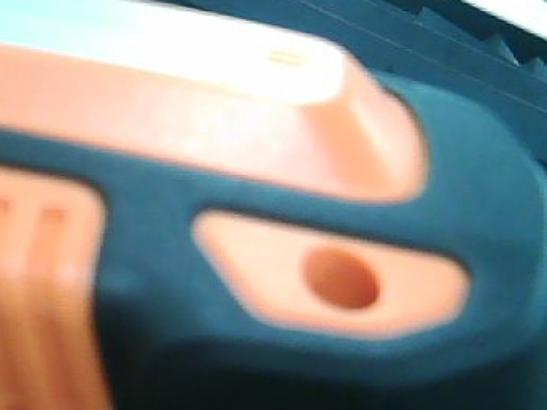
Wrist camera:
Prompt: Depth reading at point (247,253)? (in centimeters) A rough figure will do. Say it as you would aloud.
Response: Six centimetres

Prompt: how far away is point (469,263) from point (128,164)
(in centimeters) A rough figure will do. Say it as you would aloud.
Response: Three centimetres

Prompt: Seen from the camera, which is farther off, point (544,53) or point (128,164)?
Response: Point (544,53)

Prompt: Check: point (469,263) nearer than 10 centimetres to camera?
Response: Yes

